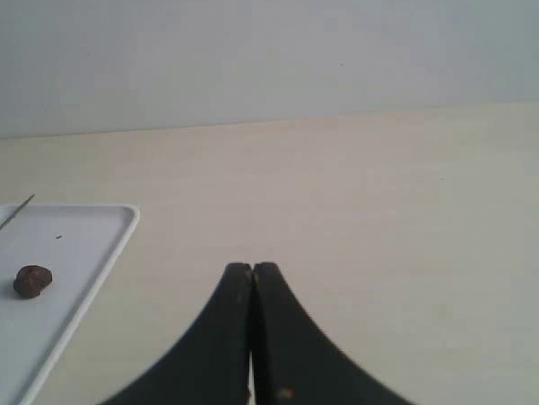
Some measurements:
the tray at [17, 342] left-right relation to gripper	left
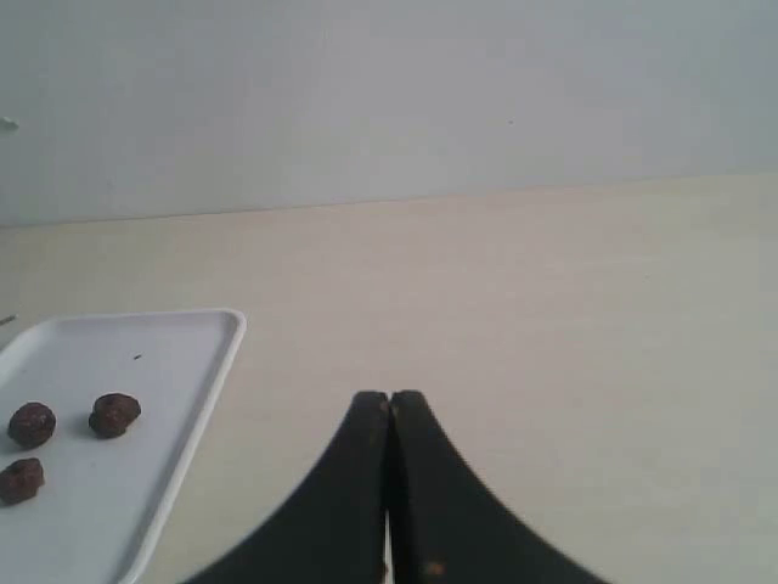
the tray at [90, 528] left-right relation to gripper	left
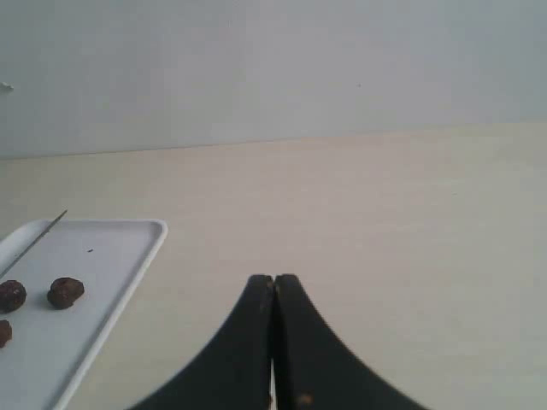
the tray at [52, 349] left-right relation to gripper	left
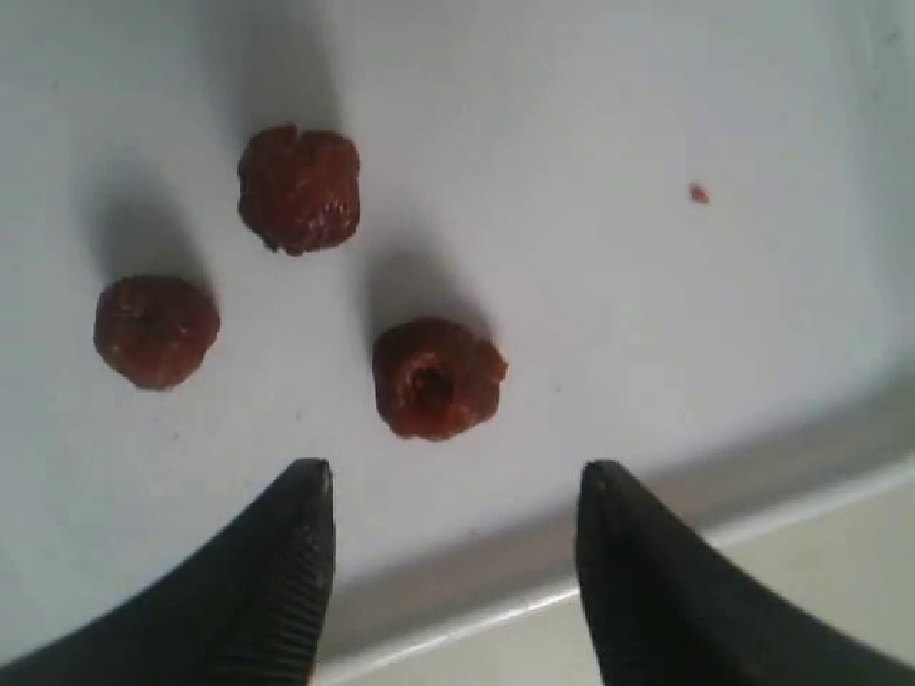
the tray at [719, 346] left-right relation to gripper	right
